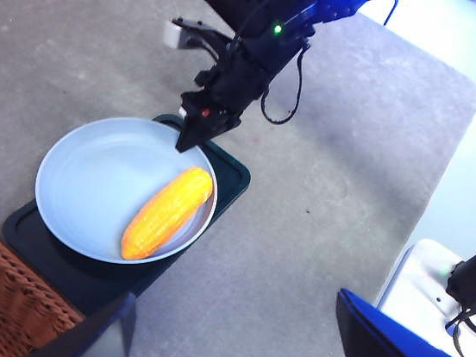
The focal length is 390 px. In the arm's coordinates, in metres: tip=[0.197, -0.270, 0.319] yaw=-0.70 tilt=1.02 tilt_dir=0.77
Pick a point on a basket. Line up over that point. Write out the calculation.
Basket: at (3, 322)
Spot straight below the gripper: below the image
Offset right in the image ≈ -0.180 m
Offset up in the image ≈ 0.089 m
Image right, in the arm's axes = (cos(yaw), sin(yaw)) = (cos(-0.70), sin(-0.70)) = (0.765, -0.644)
Image up, in the arm's axes = (-sin(yaw), cos(yaw)) = (0.644, 0.765)
Move = offset right · image right + offset up · image up = -0.180 · (0.765, -0.644) + 0.089 · (0.644, 0.765) = (-0.080, 0.184) m
Goal = tip + move = (0.197, -0.270) + (-0.080, 0.184) = (0.117, -0.086) m
Length of the move = √((-0.080)² + 0.184²) = 0.201 m
Lined up already (within 0.02 m)? 0.201 ≥ 0.02, so no
